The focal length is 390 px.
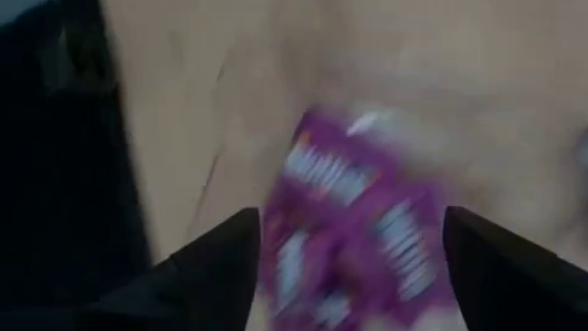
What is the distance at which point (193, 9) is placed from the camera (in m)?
0.322

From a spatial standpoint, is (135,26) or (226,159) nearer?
(226,159)

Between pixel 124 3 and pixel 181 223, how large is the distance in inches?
7.90

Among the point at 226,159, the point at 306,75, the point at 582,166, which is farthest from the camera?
the point at 226,159

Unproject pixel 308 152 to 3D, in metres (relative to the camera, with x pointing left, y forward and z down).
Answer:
(-0.010, 0.269, -0.009)

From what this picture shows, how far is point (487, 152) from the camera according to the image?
24.6 centimetres

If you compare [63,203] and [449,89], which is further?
[63,203]

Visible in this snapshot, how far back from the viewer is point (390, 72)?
0.267 metres

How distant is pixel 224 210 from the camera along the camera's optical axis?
1.023 ft

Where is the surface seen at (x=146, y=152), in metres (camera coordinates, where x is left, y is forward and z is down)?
(0.125, 0.339, -0.012)

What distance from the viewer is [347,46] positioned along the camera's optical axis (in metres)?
0.278

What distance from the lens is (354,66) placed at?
0.276m

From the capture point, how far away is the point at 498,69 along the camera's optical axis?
24.4 cm

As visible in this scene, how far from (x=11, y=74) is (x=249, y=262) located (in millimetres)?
578

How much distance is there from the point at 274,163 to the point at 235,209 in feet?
0.158

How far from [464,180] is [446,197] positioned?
0.052ft

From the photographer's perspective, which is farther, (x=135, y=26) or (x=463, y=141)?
(x=135, y=26)

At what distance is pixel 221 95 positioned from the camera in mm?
313

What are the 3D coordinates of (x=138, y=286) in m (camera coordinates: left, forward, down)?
(0.025, 0.066, 0.020)

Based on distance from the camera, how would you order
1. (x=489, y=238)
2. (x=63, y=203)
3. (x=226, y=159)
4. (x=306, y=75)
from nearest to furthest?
(x=489, y=238)
(x=306, y=75)
(x=226, y=159)
(x=63, y=203)

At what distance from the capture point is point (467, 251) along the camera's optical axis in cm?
8.8

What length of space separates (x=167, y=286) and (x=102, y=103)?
329 millimetres

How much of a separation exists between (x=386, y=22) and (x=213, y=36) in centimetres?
13.6
